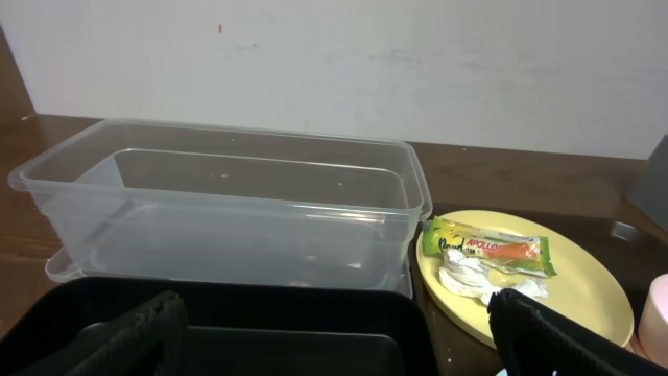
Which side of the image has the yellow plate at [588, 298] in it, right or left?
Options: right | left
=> right
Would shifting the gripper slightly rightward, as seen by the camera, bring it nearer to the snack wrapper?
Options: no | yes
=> yes
